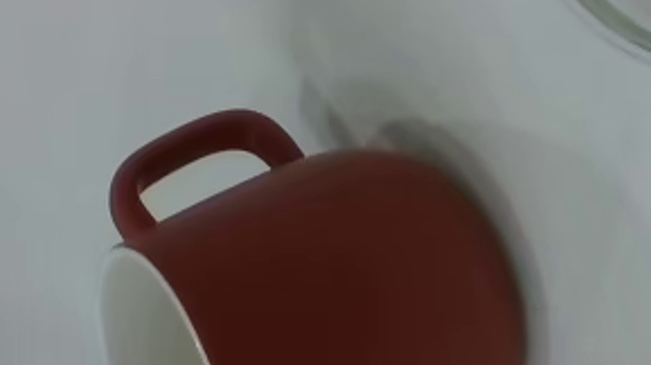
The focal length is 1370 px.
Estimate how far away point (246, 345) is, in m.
0.311
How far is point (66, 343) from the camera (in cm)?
72.6
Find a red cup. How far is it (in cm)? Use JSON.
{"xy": [316, 325], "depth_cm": 31.9}
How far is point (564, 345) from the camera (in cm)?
34.4
